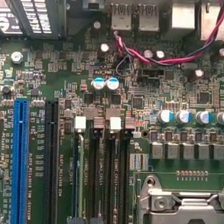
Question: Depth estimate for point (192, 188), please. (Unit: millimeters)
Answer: 215mm

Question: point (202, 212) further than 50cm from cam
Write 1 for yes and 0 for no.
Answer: 0

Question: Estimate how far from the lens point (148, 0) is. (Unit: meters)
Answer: 0.189m

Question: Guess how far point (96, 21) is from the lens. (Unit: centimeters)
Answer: 20.6cm

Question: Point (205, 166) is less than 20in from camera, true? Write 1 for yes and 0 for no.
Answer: 1

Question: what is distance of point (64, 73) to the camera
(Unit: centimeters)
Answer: 20.6cm

